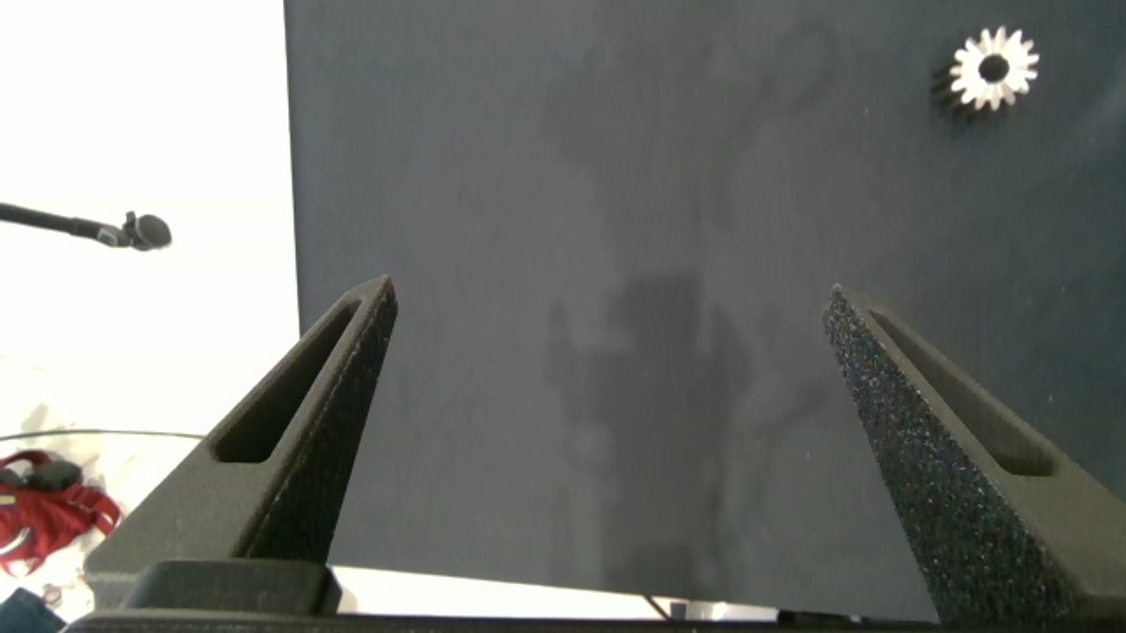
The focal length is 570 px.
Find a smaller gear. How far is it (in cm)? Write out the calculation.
Position in the image: (991, 71)
Edges: (994, 36), (994, 109)
Size in the image = 109 - 36 = 73 px
Physical size ≈ 4.0 cm
Depth = focal length * physical size / size in the image = 570 * 4.0 / 73 = 31.2 cm
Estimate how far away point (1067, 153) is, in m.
0.326
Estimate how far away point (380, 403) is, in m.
0.412
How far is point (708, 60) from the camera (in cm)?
35.6
